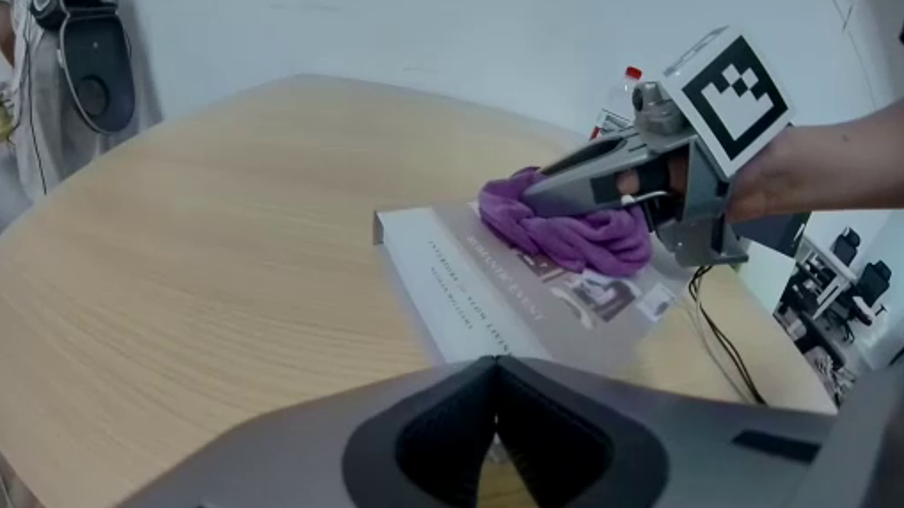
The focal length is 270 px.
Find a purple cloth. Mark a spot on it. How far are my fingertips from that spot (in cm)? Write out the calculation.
Where the fingertips would meet: pixel (507, 345), depth ≈ 11.0 cm
Purple cloth: pixel (608, 244), depth ≈ 18.9 cm
Forward = object depth - fingertip depth = 18.9 - 11.0 = 7.9 cm
Right of the fingertips ≈ 8.0 cm
Down from the fingertips ≈ -3.7 cm
Total distance = √(forward² + right² + down²) = √(7.9² + 8.0² + (-3.7)²) = 11.8 cm
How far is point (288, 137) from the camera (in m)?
0.326
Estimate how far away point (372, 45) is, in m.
0.741
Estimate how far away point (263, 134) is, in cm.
31.7
